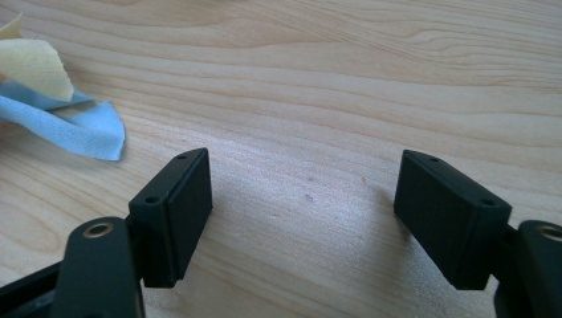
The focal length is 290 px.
Guess how far the point at (x=126, y=257) is from the lens. Give it in cm. -> 5.4
Give me the range from the camera to the point at (x=391, y=239). Give it in cm. -> 9.8
Let me know the depth of the point at (x=285, y=77). Give it in cm. -> 13.4
Where along the depth axis is the point at (x=377, y=172), counting from the camera? Give it in cm. -> 11.1
Which one's further back, the point at (x=232, y=111) or the point at (x=210, y=211)? -> point at (x=232, y=111)
Tell me how far into the scene the point at (x=85, y=110) sits, measured from the camera. Give it in cm. -> 12.4
